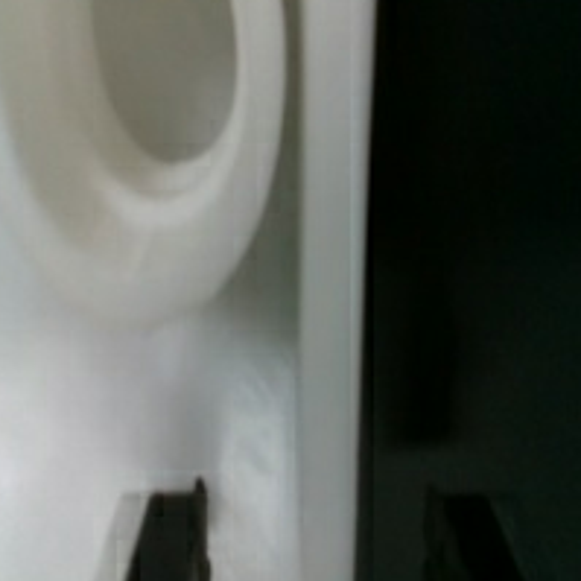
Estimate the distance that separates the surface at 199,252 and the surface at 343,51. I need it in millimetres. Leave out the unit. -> 29
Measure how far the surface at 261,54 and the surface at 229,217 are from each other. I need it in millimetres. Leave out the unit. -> 15
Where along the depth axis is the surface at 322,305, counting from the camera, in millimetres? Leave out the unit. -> 79
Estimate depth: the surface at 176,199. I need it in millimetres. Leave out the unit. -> 75
